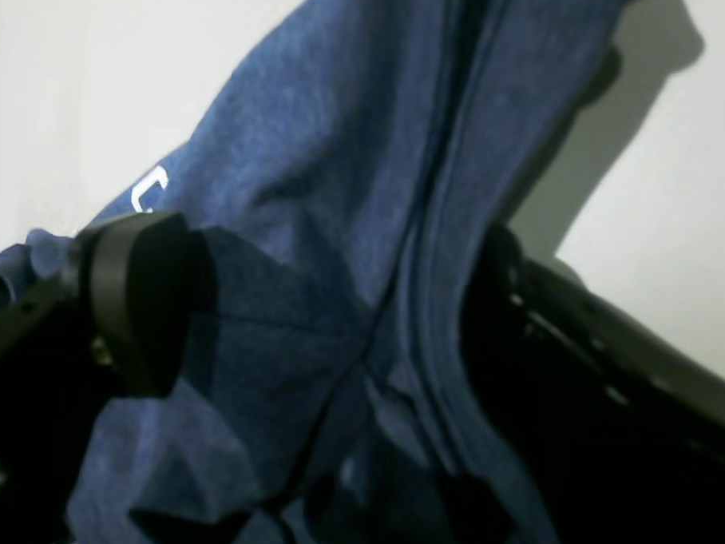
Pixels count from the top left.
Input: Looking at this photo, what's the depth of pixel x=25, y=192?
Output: 30.9 centimeters.
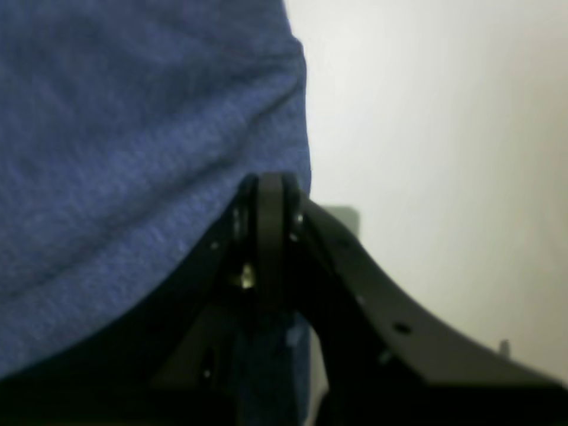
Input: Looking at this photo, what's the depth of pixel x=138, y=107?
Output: 10.7 centimeters.
